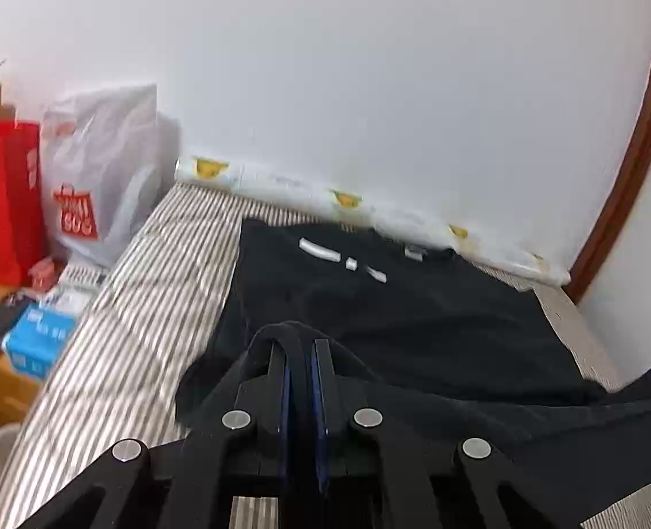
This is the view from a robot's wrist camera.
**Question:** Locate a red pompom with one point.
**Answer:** There isn't a red pompom in this view.

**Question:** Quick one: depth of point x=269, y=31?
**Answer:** 48 centimeters

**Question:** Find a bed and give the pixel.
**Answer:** x=120, y=318

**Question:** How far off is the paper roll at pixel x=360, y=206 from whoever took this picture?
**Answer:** 62 centimeters

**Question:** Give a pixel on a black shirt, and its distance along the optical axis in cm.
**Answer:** x=388, y=314, 40 centimeters

